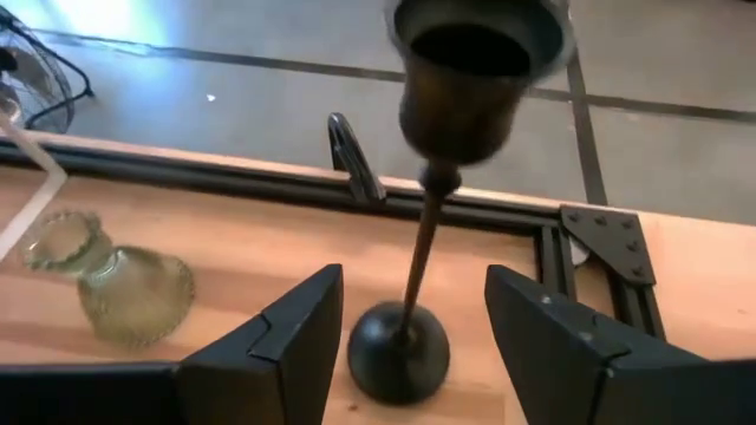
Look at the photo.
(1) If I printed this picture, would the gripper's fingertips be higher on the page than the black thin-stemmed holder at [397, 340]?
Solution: yes
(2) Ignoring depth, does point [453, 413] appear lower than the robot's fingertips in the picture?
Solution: yes
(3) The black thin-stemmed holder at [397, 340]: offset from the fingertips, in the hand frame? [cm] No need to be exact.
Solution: left: 0, down: 11, forward: 10
